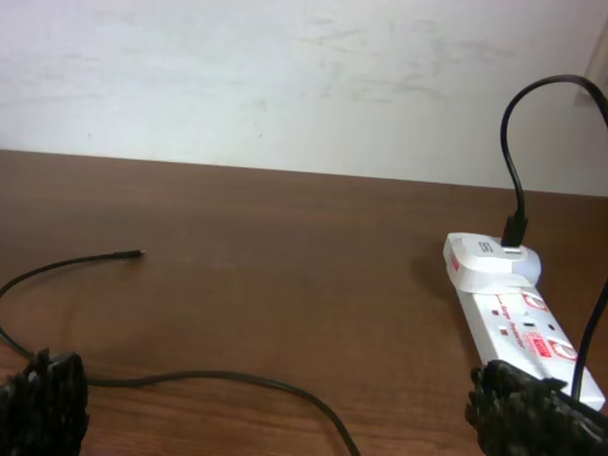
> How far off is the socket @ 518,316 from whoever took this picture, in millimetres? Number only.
333
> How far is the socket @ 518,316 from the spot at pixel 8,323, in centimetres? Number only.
41.0
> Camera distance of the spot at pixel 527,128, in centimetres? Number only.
57.7
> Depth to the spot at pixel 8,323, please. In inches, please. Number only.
12.6
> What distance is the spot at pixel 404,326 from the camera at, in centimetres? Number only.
35.3
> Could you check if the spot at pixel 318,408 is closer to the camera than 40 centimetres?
Yes.
